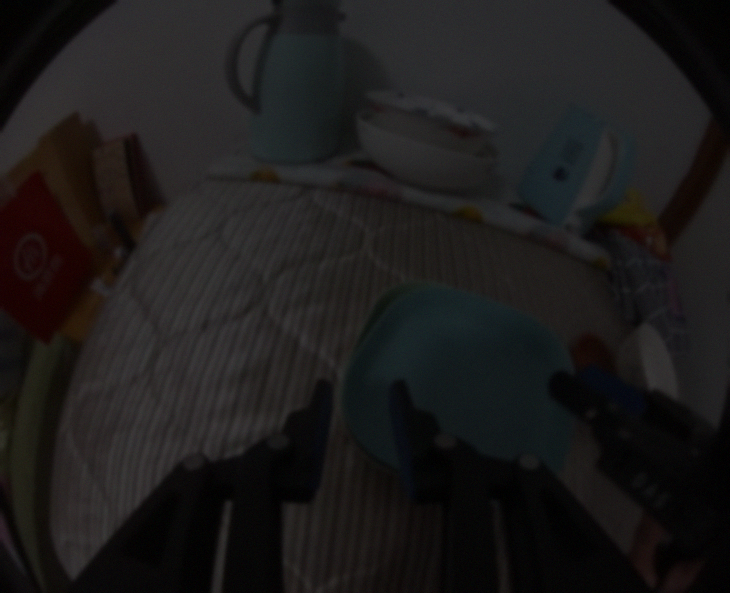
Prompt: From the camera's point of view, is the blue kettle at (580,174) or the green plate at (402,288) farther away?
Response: The blue kettle is the more distant one.

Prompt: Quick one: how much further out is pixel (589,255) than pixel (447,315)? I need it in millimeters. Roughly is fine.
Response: About 95mm.

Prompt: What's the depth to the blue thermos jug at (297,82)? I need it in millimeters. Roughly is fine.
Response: Maybe 233mm.

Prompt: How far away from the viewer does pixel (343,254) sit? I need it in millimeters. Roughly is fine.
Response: Roughly 254mm.

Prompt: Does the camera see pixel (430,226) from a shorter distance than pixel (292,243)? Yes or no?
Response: No

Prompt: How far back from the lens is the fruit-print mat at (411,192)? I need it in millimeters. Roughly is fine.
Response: The fruit-print mat at (411,192) sits about 292mm away.

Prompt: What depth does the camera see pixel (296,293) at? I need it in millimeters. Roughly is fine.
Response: About 225mm.

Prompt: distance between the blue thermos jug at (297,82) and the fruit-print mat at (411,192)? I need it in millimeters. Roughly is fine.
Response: roughly 192mm

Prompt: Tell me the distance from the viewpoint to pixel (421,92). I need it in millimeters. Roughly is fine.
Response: Pixel (421,92) sits about 329mm away.

